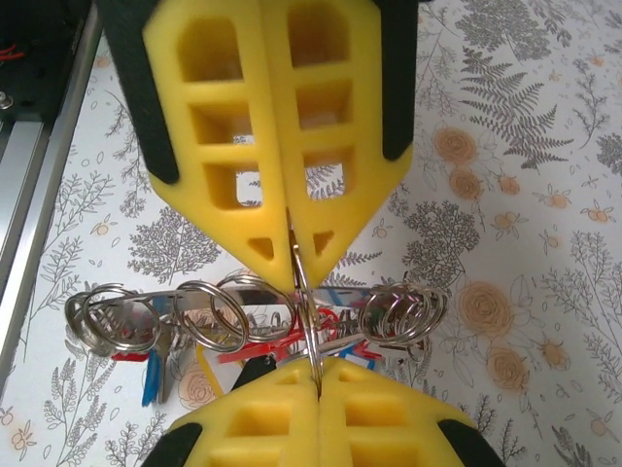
(1) What's nearer the camera in this picture, the spot at pixel (377, 250) or the spot at pixel (527, 126)?
Solution: The spot at pixel (377, 250).
(2) What's nearer the camera in this picture, the spot at pixel (585, 86) or the spot at pixel (368, 185)?
Solution: The spot at pixel (368, 185).
(3) What's nearer the camera in this picture, the spot at pixel (54, 422) or the spot at pixel (396, 214)?
Solution: The spot at pixel (54, 422).
